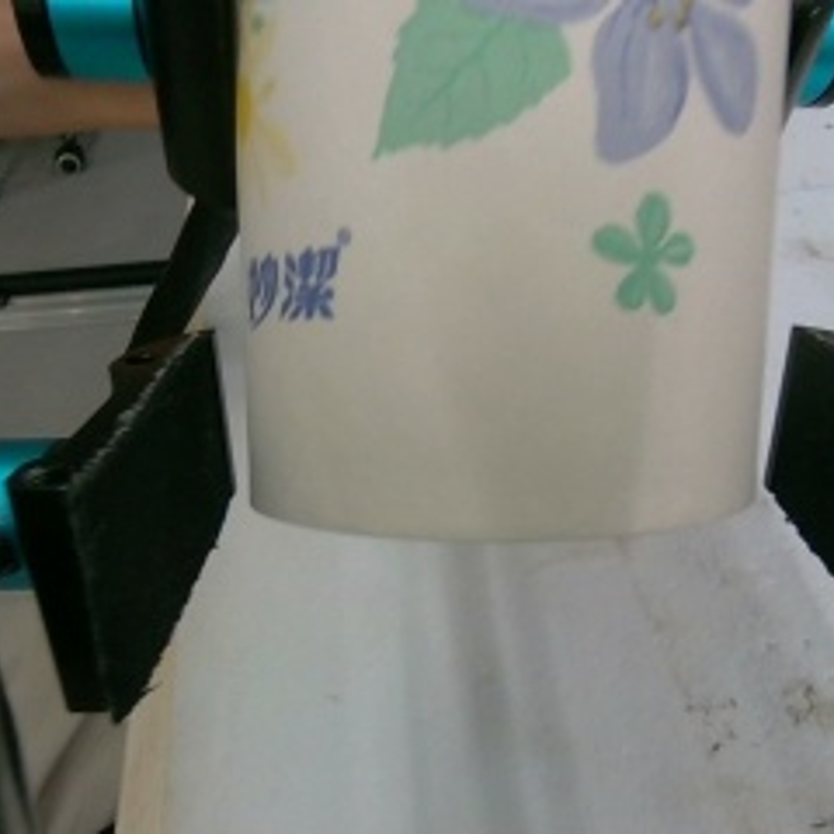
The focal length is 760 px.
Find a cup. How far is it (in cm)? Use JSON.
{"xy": [509, 151], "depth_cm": 7.2}
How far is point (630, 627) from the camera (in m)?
0.221
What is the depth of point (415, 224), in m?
0.075
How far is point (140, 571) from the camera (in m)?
0.081
